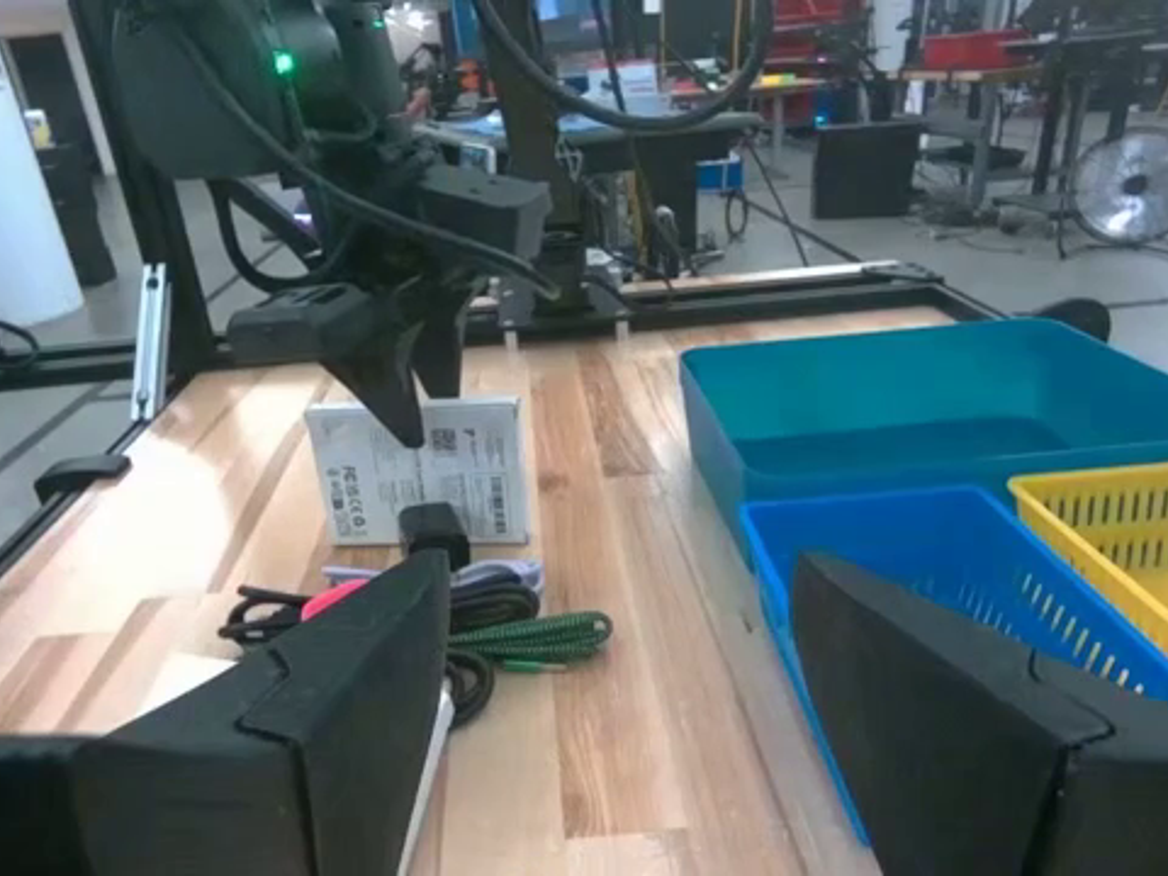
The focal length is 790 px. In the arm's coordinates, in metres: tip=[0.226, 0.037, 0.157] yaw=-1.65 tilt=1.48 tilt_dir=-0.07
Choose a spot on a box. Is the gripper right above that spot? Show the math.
Box: pixel (380, 475)
Spot straight below the gripper: below the image
Gap right in the image ≈ -0.113 m
Gap up in the image ≈ 0.302 m
Image right, in the arm's axes = (cos(yaw), sin(yaw)) = (cos(-1.65), sin(-1.65)) = (-0.079, -0.997)
Image up, in the arm's axes = (-sin(yaw), cos(yaw)) = (0.997, -0.079)
Move = gap right * image right + gap up * image up = -0.113 * (-0.079, -0.997) + 0.302 * (0.997, -0.079) = (0.310, 0.089) m
New position = tip + move = (0.226, 0.037) + (0.310, 0.089) = (0.536, 0.126) m
Distance to move = sqrt(0.310^2 + 0.089^2) = 0.323 m
Lined up (within 0.02 m)? 0.323 >= 0.02, so no
